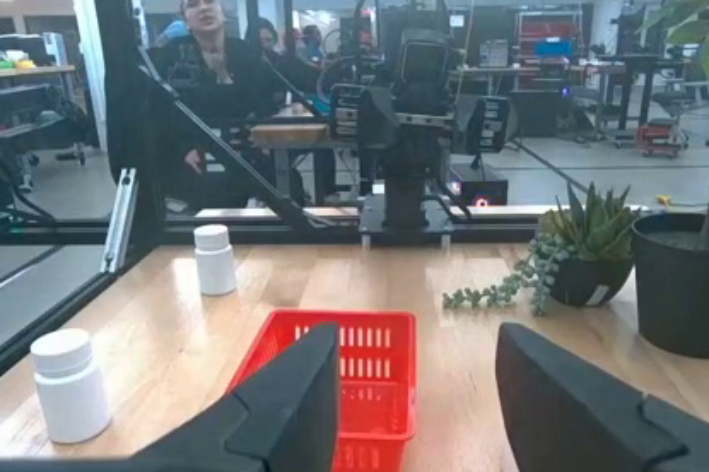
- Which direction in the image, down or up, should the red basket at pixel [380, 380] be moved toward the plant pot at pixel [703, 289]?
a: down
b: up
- b
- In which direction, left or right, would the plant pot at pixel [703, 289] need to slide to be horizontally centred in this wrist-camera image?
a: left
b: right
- a
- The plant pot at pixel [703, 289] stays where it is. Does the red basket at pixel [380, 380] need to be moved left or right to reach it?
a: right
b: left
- a
